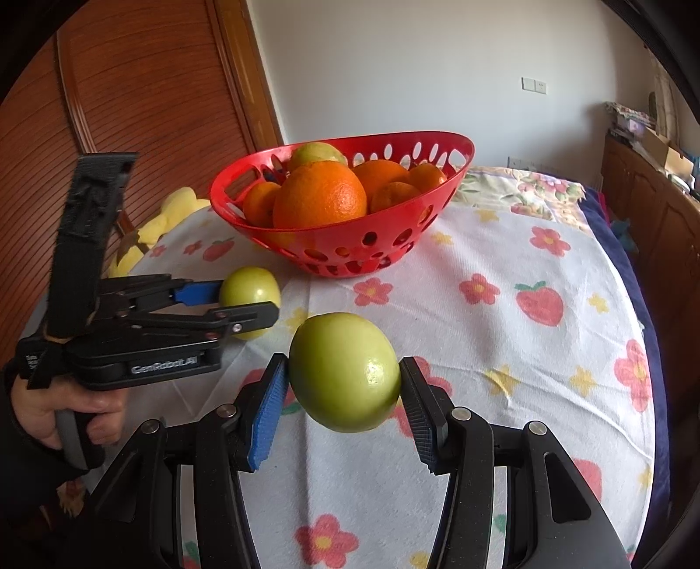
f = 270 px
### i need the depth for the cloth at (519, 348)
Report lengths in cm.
16.3cm, roughly.

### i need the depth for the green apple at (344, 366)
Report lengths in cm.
9.7cm, roughly.

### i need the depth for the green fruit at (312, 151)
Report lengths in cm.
26.6cm, roughly.

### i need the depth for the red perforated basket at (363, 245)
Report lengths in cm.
17.7cm, roughly.

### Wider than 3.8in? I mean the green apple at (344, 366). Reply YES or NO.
NO

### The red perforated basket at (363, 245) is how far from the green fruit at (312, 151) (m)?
Straight line: 0.158m.

